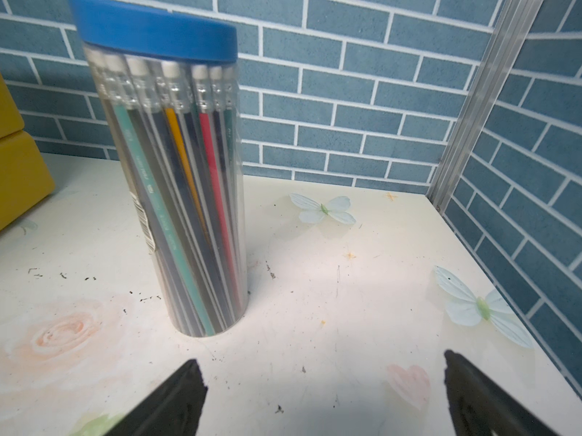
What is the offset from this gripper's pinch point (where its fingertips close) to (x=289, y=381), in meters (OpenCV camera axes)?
(-0.011, 0.067, 0.098)

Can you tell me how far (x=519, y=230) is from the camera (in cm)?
32.3

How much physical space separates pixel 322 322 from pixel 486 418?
0.584 feet

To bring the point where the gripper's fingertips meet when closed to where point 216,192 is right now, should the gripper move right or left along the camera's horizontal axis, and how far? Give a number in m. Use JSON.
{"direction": "left", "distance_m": 0.056}

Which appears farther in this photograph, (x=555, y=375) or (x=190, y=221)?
(x=555, y=375)

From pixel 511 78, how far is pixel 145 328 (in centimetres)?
56.9

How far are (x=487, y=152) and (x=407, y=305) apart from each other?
317 millimetres

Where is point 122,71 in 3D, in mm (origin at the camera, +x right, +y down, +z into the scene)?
(-73, -60, 118)

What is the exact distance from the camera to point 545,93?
304 mm

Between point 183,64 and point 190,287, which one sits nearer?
point 183,64

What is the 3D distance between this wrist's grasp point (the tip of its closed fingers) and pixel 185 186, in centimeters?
11.2

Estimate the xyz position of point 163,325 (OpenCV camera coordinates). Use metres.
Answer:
(-0.110, 0.088, 0.225)

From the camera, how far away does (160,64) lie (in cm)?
11.6

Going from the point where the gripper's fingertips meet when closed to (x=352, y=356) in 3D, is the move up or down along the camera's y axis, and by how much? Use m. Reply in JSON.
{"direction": "down", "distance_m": 0.061}

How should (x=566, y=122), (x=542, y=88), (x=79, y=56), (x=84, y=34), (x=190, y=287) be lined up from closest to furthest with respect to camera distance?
(x=84, y=34)
(x=190, y=287)
(x=566, y=122)
(x=542, y=88)
(x=79, y=56)

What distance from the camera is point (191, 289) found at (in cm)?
18.6

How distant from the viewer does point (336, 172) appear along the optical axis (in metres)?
0.477

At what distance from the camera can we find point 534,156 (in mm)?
309

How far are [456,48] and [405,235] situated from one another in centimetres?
27.4

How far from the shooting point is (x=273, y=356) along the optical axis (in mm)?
206

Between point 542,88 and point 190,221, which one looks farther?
point 542,88

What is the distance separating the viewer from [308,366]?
7.88 inches

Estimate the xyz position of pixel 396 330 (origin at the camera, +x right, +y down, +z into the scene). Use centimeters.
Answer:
(10.6, 10.5, 23.1)

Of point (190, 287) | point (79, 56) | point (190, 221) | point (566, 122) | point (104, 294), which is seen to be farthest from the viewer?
point (79, 56)

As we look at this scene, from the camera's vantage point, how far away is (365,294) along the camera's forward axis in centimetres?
26.4

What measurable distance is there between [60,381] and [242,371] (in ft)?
0.412

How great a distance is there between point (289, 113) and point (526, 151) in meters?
0.368
